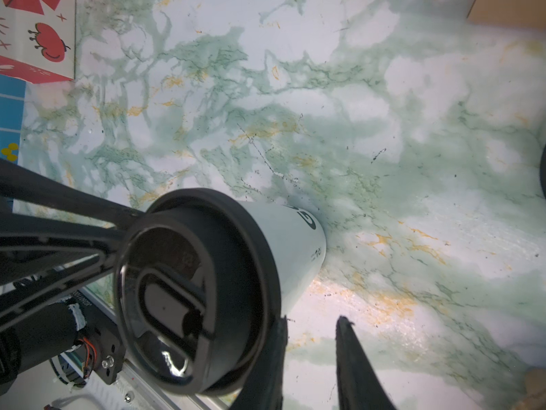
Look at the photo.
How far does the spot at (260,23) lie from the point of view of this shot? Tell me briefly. In this image, the depth of the spot at (260,23) is roughly 21.3 cm.
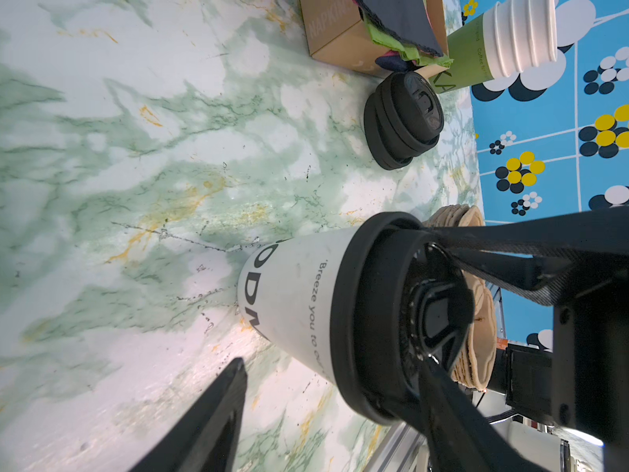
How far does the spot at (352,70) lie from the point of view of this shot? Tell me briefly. In this image, the depth of the spot at (352,70) is roughly 27.3 cm.
